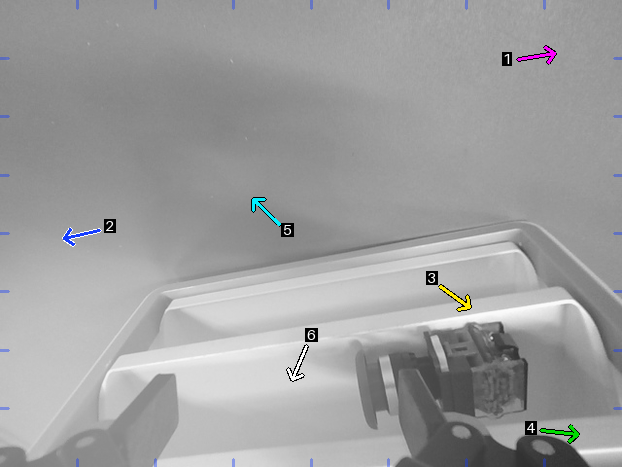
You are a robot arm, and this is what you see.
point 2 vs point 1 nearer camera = point 1
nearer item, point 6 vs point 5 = point 6
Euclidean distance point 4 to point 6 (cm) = 13.0
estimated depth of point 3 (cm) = 18.7
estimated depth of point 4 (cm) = 13.8
